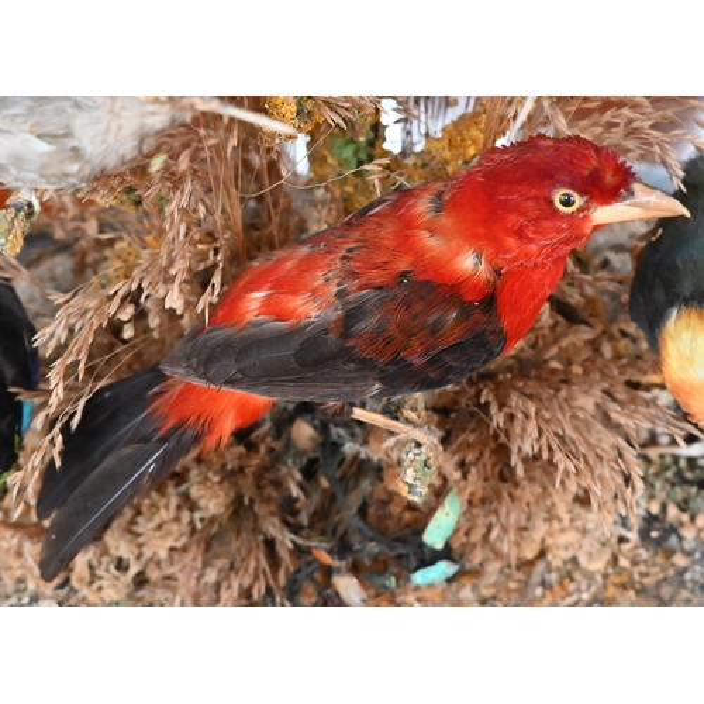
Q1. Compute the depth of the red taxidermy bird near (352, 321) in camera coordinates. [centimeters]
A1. 28.5 centimeters

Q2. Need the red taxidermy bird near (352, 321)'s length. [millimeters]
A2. 176 millimeters

